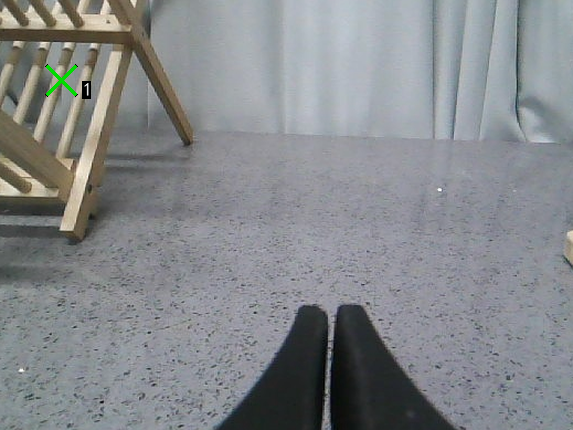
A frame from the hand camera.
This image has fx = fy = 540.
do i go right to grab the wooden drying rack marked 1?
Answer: no
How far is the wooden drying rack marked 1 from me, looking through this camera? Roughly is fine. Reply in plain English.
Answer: It's about 46 cm away.
